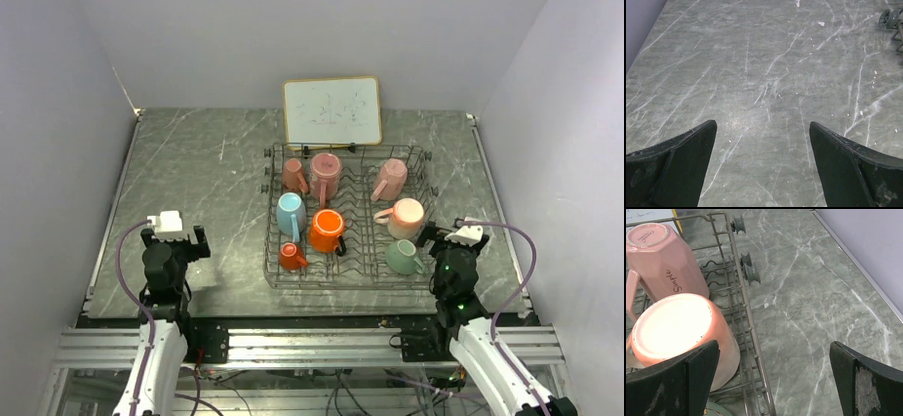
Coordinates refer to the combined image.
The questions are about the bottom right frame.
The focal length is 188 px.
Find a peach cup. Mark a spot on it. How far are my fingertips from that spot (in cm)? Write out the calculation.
Where the fingertips would meet: pixel (777, 343), depth: about 14.9 cm
Peach cup: pixel (677, 327), depth: about 17.0 cm
Ahead = object depth - fingertip depth = 17.0 - 14.9 = 2.1 cm
Right of the fingertips: about -9.2 cm
Down from the fingertips: about -1.1 cm
Total distance = sqrt(ahead^2 + right^2 + down^2) = sqrt(2.1^2 + (-9.2)^2 + (-1.1)^2) = 9.5 cm
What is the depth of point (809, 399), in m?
0.230
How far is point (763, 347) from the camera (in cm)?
27.1
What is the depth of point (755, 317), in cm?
30.2
